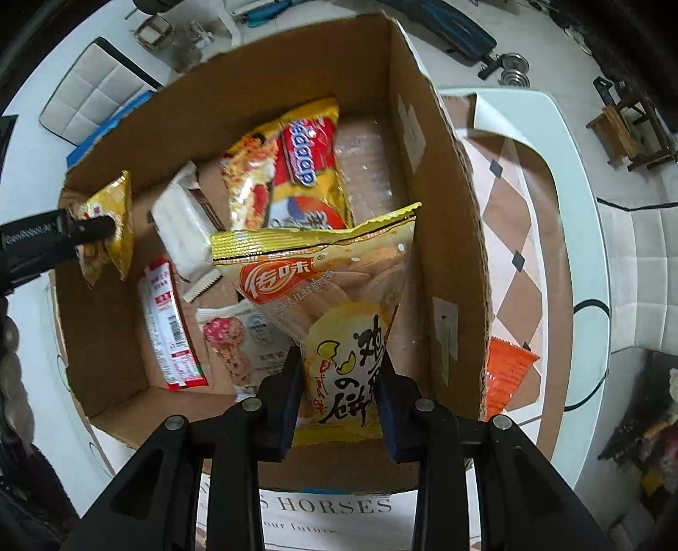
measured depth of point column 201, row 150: 20.3 cm
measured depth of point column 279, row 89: 15.0 cm
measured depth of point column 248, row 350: 19.1 cm
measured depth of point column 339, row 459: 12.9 cm
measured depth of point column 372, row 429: 10.5 cm
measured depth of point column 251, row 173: 18.5 cm
